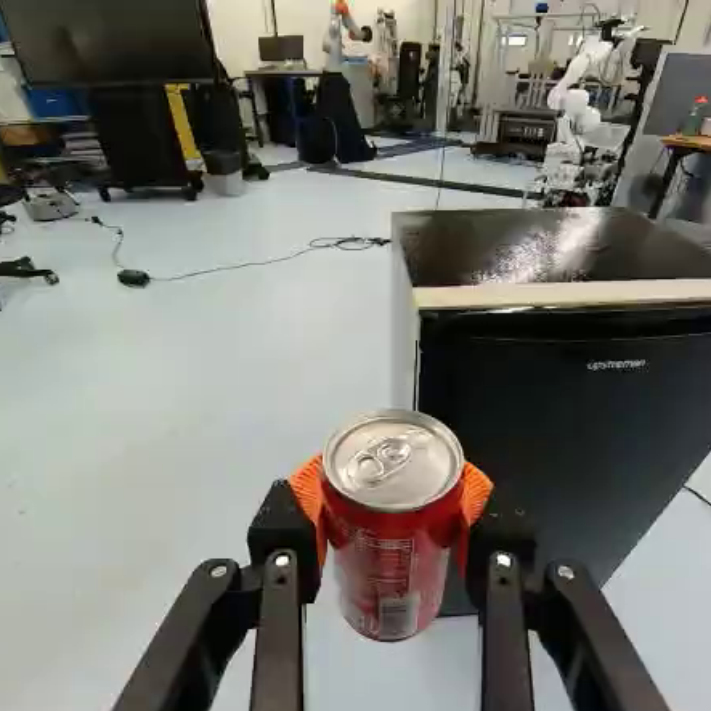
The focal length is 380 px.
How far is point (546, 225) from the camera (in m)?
0.663
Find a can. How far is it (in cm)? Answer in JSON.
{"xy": [392, 464], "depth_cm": 15.4}
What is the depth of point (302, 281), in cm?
229.8
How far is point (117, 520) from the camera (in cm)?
106.1
